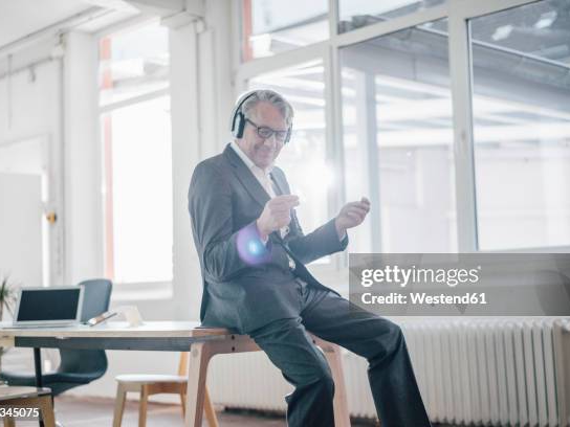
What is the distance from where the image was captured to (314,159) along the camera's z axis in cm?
520

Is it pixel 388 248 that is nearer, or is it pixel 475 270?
pixel 475 270

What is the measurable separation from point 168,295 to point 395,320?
2.13 metres

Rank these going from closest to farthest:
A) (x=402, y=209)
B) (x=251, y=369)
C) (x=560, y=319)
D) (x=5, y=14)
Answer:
(x=560, y=319) → (x=251, y=369) → (x=5, y=14) → (x=402, y=209)

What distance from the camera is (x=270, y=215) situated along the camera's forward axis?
241 cm

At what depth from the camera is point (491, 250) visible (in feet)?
13.7

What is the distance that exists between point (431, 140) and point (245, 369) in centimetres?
368

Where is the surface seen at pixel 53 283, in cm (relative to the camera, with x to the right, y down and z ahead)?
(-188, 57, 668)

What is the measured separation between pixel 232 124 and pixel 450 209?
6.96 meters

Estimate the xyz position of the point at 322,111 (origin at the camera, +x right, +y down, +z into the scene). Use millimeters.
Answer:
(232, -638, 5119)

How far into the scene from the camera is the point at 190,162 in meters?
5.50

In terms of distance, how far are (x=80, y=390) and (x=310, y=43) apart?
128 inches

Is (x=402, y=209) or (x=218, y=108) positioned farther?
(x=402, y=209)

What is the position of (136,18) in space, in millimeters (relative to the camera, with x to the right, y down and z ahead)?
(-1124, -1482, 6224)

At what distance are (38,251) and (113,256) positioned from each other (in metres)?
0.76

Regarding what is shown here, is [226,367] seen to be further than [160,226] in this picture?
No

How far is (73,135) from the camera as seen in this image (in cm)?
654

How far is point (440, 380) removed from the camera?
409cm

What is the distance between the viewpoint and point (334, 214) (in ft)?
16.0

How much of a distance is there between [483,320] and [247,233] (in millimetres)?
1946

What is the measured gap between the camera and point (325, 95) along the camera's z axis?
5.00 m

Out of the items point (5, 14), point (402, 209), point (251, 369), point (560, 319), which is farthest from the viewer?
point (402, 209)

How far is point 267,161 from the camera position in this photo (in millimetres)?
2784
